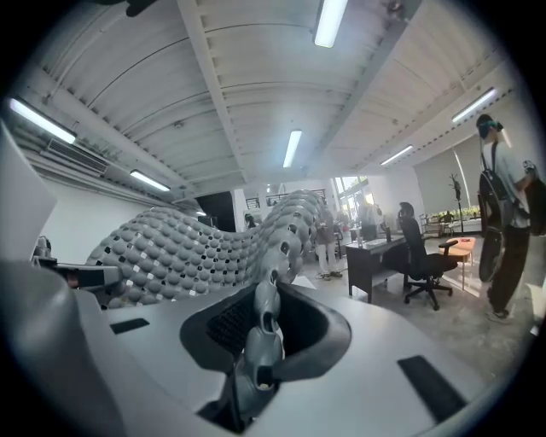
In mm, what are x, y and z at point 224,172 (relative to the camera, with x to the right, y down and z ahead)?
(-1103, -1154, 2899)

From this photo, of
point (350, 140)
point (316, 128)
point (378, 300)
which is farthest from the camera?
point (350, 140)

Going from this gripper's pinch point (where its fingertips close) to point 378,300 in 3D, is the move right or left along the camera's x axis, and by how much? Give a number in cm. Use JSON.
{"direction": "right", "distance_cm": 139.2}

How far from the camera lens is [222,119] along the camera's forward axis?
1.466 m

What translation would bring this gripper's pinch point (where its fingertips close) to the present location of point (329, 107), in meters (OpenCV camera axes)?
(0.975, -1.911, 1.506)

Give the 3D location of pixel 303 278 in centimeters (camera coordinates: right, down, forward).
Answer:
(34.9, 62.2, 130.2)

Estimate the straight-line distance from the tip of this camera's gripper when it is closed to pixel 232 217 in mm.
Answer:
4607

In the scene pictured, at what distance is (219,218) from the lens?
451.4 cm

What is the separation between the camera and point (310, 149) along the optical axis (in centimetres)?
284.6

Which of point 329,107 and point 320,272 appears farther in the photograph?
point 320,272

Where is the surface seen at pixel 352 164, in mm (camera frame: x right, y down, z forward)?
(2804, -1939, 3785)

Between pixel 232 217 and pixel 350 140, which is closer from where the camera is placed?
pixel 350 140

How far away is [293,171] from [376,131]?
253.6cm

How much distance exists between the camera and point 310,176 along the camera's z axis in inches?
161.12

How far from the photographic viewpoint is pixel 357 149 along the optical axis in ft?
9.562

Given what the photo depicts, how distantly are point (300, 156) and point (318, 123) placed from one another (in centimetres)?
115.1

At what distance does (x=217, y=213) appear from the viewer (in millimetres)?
4481

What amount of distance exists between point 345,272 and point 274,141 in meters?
3.141

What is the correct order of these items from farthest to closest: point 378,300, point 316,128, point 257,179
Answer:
point 257,179, point 316,128, point 378,300

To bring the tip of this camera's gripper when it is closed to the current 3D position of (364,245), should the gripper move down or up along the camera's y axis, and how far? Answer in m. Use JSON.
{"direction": "down", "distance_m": 0.258}

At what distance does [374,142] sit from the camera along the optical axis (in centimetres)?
257.1

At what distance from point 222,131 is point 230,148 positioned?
1.716 ft

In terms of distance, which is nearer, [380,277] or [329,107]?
[380,277]

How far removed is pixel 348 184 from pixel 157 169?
21.512ft

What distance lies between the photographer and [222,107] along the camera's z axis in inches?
51.21

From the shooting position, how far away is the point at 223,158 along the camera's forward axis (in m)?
2.670

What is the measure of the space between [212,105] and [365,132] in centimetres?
310.5
